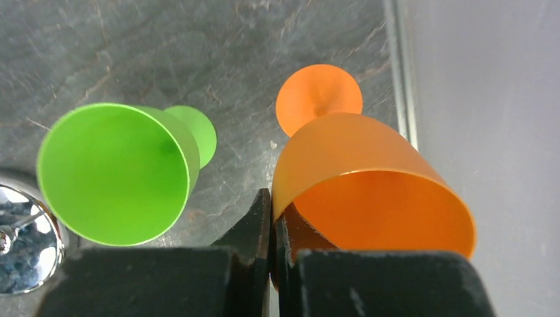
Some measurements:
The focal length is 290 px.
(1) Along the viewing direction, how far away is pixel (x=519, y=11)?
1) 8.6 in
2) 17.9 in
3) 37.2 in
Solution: 1)
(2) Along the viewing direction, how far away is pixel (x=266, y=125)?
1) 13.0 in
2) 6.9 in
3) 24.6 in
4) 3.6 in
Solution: 1)
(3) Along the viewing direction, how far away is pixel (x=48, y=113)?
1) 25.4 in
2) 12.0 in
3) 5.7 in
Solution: 2)
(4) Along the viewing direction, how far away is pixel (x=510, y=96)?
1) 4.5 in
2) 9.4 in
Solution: 2)
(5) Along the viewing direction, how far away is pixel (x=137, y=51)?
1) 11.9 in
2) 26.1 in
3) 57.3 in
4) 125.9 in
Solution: 1)
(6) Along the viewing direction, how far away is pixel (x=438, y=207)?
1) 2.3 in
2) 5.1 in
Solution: 2)
